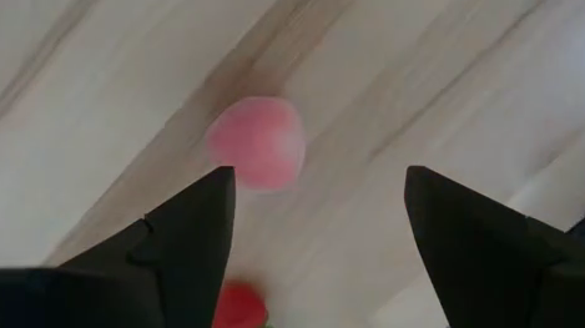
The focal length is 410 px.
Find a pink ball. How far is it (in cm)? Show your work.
Location: (255, 134)
Opposite edges: (207, 143), (304, 143)
Size in pixels = 304 - 207 = 97 px
True size: about 3.5 cm
Depth = focal length * true size / size in pixels = 410 * 3.5 / 97 = 14.8 cm
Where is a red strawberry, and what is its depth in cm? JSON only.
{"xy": [241, 312], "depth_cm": 17.5}
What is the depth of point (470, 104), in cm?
15.6
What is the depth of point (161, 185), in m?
0.15
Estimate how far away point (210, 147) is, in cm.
14.7
